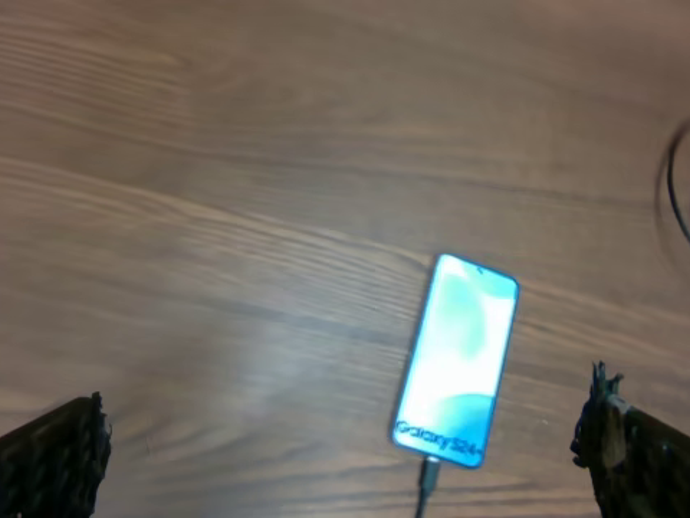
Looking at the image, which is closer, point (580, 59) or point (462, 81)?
point (462, 81)

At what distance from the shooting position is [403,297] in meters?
0.38

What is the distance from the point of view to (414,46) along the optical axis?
0.45 m

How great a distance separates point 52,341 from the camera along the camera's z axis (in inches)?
12.45

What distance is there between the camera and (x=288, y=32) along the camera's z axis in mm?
418

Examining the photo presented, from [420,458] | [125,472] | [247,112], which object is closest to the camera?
[125,472]

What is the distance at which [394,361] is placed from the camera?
369 millimetres

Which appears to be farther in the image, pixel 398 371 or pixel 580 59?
pixel 580 59

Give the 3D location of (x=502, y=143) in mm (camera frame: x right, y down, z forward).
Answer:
(147, -109, 442)

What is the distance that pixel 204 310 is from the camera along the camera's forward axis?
345 mm

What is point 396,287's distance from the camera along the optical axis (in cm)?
38.4

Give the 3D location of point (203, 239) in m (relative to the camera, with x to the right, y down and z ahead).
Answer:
(-0.109, -0.015, 0.357)

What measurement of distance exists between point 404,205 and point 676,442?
1.099 ft

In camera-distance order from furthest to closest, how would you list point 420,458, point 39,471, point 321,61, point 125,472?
point 321,61 > point 420,458 > point 125,472 > point 39,471

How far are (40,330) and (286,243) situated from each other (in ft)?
0.61

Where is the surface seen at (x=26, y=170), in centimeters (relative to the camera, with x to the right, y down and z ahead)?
(-23.8, -6.6, 33.9)

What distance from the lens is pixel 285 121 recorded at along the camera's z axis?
396 millimetres

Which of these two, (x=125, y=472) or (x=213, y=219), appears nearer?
(x=125, y=472)

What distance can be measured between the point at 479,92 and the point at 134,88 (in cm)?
31.0

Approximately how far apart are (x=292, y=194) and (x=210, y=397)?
0.554 ft

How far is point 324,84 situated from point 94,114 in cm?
19.2

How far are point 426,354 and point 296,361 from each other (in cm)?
10.2

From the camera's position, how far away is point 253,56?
0.41m
